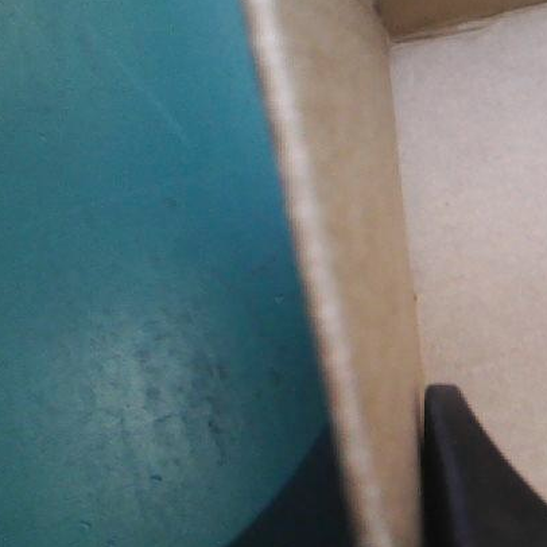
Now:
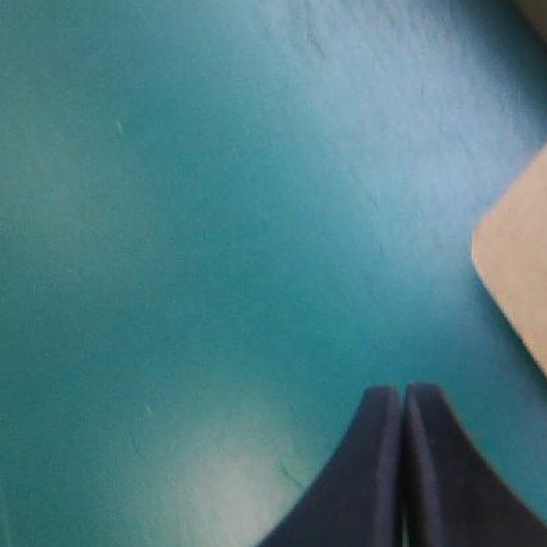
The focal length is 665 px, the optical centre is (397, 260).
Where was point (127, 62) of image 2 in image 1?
out of view
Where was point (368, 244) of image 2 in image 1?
out of view
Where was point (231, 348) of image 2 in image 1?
out of view
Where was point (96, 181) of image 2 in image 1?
out of view
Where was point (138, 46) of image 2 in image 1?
out of view
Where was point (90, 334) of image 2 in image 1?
out of view
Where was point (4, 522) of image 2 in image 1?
out of view
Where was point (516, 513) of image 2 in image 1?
on the gripper
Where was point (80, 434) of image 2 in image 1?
out of view
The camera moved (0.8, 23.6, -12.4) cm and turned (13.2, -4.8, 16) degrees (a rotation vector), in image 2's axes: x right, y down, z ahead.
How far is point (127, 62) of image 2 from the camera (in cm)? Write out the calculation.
Match in image 1: out of view, so can't triangulate
Depth by eye ≈ 34.9 cm
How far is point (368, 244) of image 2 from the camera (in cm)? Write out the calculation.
Match in image 1: out of view, so can't triangulate
Depth by eye ≈ 31.9 cm
